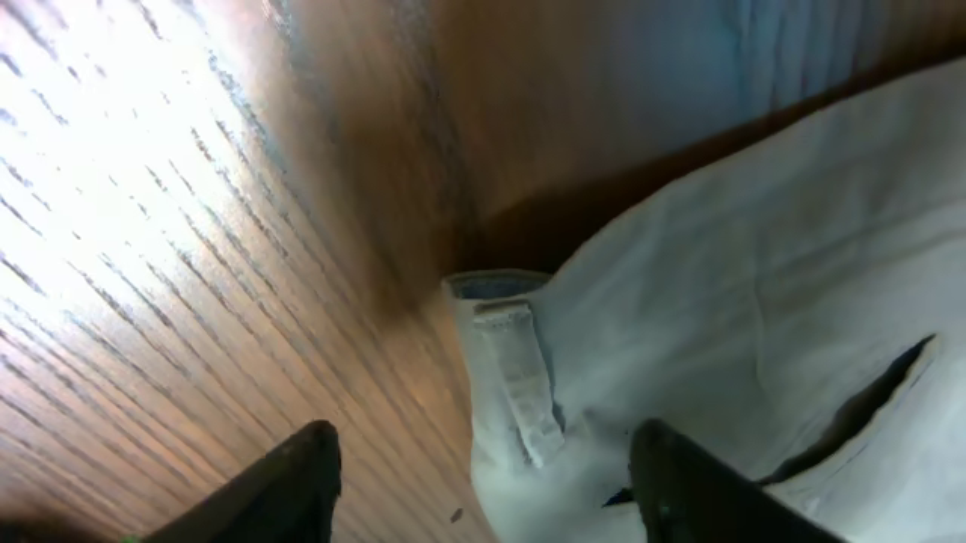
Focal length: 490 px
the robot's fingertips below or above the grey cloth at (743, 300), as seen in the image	below
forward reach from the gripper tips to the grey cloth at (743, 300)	4.6cm
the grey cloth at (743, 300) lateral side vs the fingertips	right
